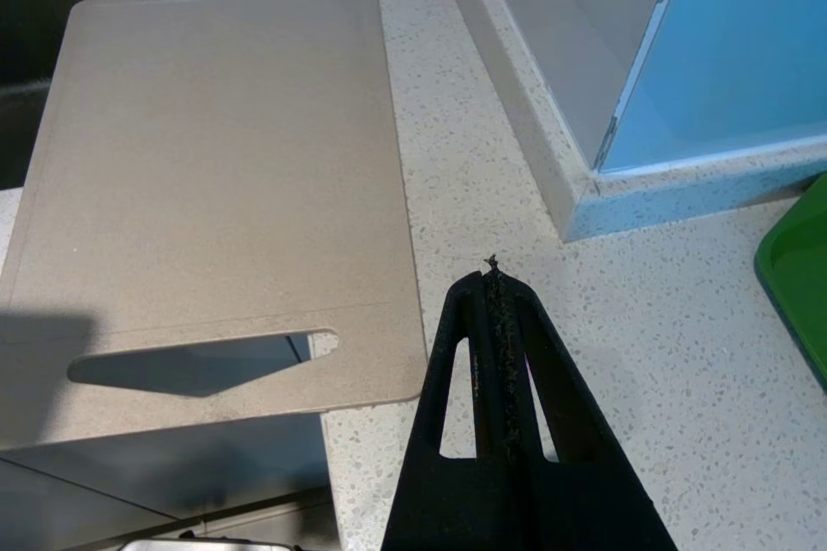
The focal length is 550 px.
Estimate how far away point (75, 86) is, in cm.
42.6
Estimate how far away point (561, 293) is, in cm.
34.7
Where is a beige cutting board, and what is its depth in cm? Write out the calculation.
Pixel: (212, 230)
Edges: (14, 230), (402, 182)
Apparent size = sqrt((402 - 14)**2 + (230 - 182)**2) = 391 px
Actual size ~ 26.0 cm
Depth = focal length * actual size / apparent size = 550 * 26.0 / 391 = 36.6 cm
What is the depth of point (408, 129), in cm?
41.1
